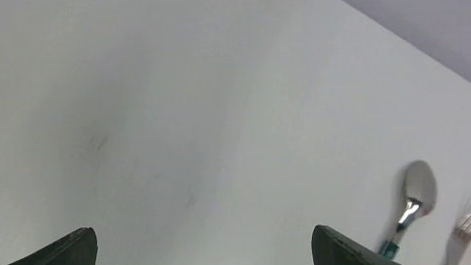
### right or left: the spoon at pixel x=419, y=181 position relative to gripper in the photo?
Right.

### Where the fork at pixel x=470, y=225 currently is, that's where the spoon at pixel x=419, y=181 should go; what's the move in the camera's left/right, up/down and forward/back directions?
6.3 cm right; 4.6 cm down; 1.4 cm forward.

